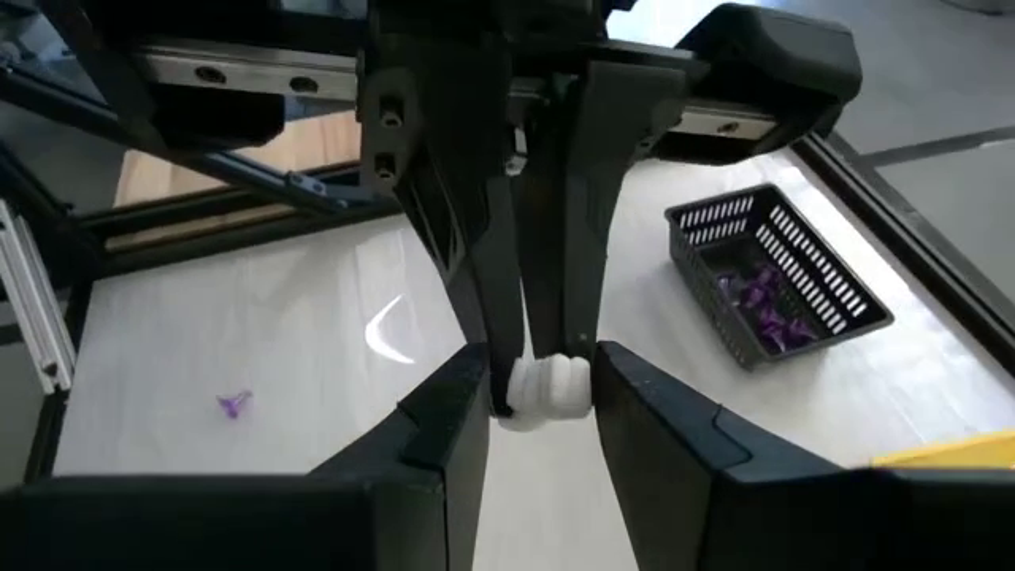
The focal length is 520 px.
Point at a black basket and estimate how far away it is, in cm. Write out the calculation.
Location: (769, 276)
Edges: (722, 195), (818, 346)
Size in pixels = sqrt((818 - 722)**2 + (346 - 195)**2) = 179 px
Physical size ~ 14.8 cm
Distance from the camera = focal length * physical size / size in pixels = 520 * 14.8 / 179 = 43.0 cm
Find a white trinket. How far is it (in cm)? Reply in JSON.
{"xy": [547, 389], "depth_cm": 10.2}
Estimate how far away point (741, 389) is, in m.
0.40
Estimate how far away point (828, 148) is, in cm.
54.7
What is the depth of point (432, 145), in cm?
10.5
